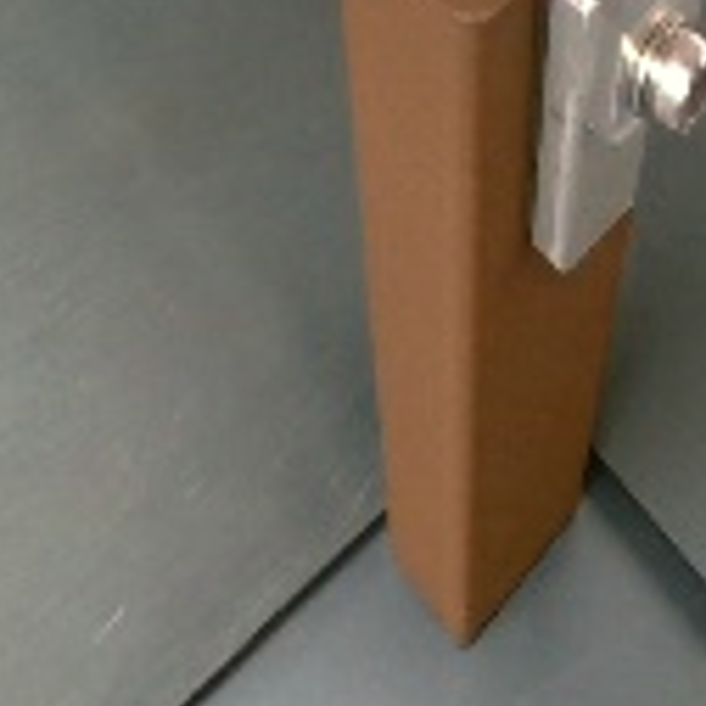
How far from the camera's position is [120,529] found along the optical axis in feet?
0.724

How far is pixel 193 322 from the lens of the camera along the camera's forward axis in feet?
0.737

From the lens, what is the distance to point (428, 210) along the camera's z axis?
0.144 m

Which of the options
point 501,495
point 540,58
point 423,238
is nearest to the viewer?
point 540,58

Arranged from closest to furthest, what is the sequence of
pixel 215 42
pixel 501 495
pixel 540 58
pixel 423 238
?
pixel 540 58
pixel 423 238
pixel 501 495
pixel 215 42

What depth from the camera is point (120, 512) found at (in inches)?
8.69

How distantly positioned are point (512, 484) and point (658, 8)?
0.103 metres

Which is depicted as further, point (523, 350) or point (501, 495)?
point (501, 495)

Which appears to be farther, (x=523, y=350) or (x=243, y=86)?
(x=243, y=86)

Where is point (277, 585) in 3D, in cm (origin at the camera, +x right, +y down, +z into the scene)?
(-1.9, 4.6, 23.4)

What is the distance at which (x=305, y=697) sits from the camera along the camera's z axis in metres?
0.231

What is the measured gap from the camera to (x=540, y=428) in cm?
19.8

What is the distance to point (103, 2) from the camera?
0.706 feet

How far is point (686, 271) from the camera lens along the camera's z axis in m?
0.224

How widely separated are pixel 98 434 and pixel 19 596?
32 mm

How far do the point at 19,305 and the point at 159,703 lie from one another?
0.080 m

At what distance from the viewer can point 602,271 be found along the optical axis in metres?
0.177

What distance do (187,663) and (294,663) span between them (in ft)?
0.089

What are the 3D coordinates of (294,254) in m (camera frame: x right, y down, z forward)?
(-0.015, -0.019, 0.233)

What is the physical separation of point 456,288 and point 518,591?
0.344 ft

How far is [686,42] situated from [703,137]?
0.383 feet

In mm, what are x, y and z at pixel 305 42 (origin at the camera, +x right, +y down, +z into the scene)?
(-12, -61, 232)

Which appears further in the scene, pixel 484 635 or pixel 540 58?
pixel 484 635
